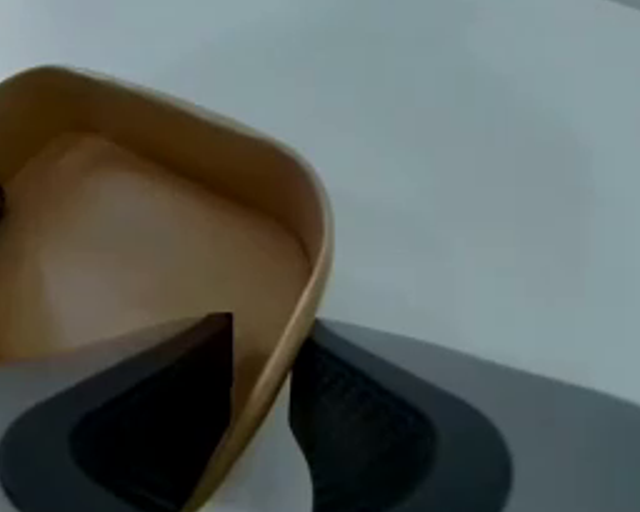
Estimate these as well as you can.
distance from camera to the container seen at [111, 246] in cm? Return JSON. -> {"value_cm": 14.0}
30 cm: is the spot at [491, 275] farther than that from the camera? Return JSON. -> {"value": false}
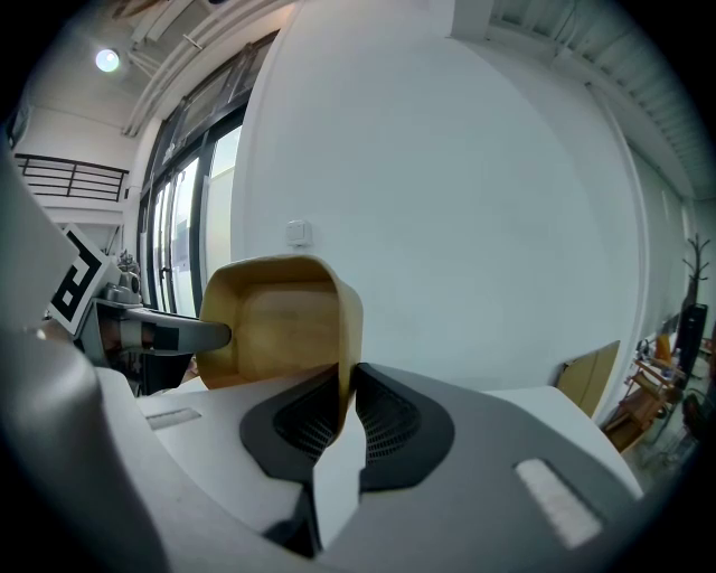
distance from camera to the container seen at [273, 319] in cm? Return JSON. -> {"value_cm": 14.7}
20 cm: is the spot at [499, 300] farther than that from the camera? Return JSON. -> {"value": true}
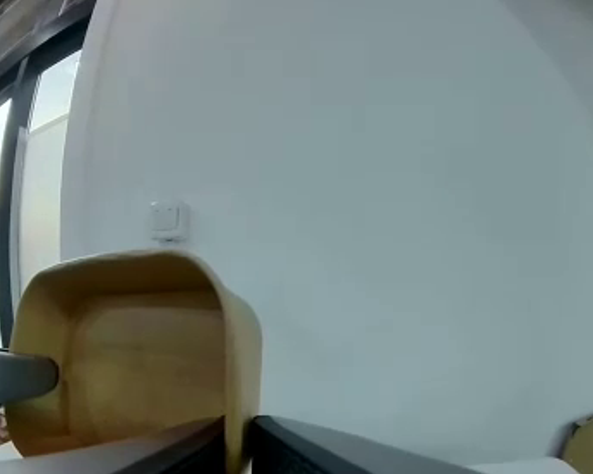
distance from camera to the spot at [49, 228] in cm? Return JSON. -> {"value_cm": 95.0}
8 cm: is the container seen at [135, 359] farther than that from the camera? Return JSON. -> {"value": true}
